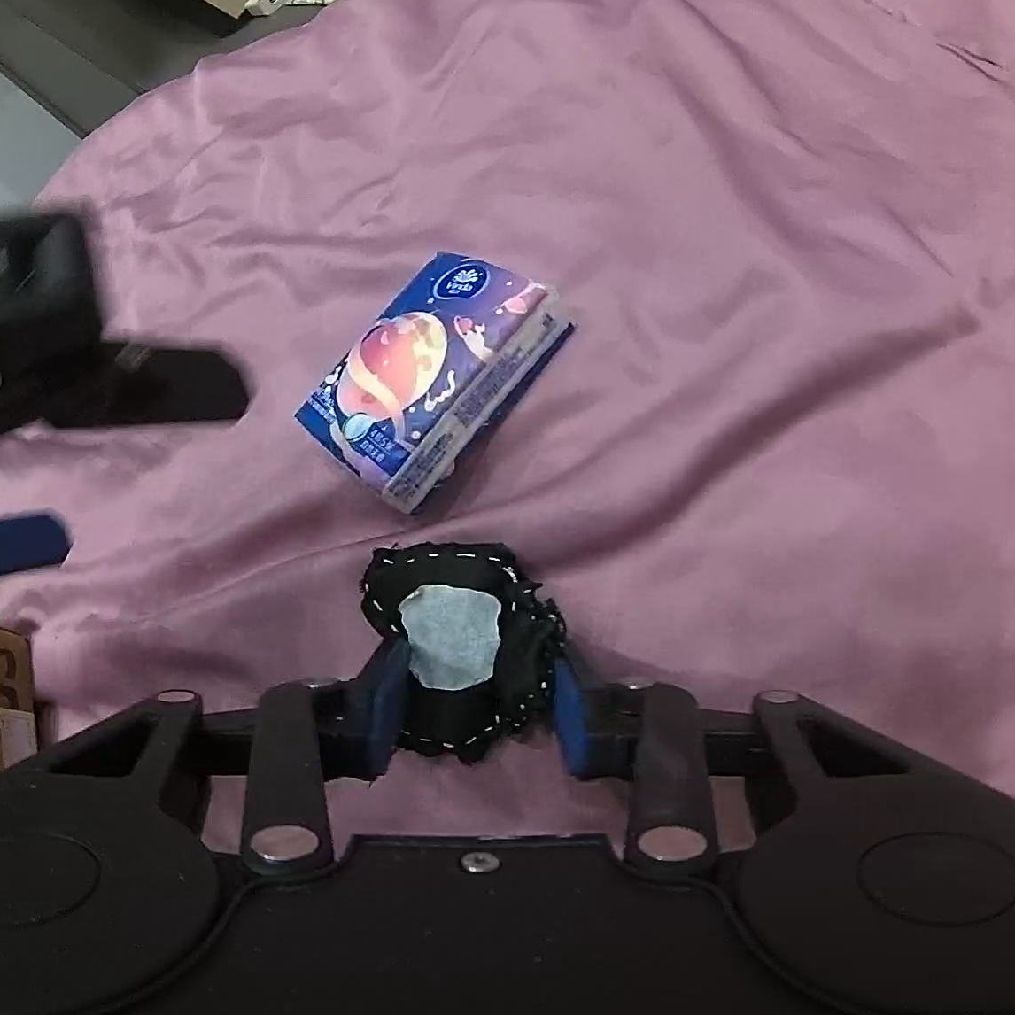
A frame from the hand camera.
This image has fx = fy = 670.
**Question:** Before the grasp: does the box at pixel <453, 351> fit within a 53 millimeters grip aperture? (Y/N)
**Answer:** N

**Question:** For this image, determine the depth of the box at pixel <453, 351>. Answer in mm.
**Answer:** It's 170 millimeters away.

